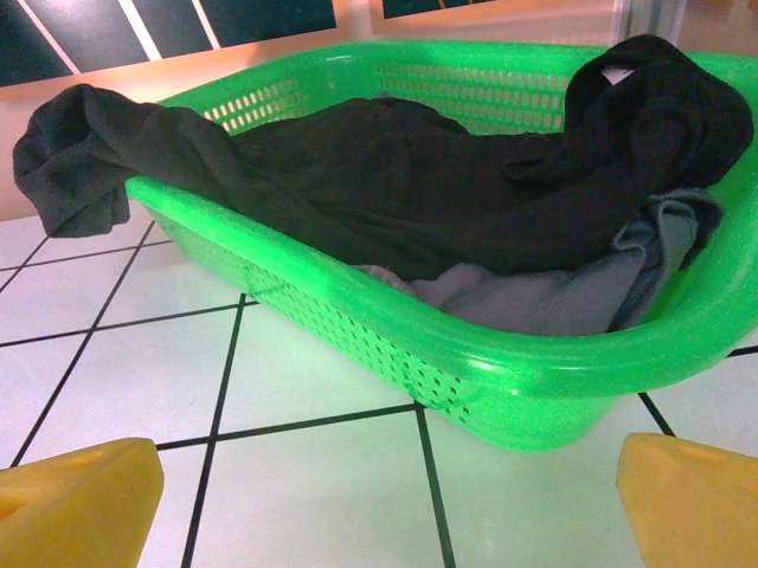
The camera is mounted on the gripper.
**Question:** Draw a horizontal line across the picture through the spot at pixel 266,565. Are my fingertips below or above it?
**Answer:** In the picture, the fingertips are above the spot at pixel 266,565.

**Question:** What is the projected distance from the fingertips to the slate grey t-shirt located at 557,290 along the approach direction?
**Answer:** Still 12.7 centimetres.

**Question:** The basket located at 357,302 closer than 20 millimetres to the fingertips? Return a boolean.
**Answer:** False

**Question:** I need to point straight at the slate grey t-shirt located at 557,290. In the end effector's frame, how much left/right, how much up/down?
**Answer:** Move the gripper 8.1 centimetres to the right and 2.5 centimetres down.

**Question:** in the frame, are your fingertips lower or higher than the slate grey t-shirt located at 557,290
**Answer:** In the frame, the fingertips appear lower than the slate grey t-shirt located at 557,290.

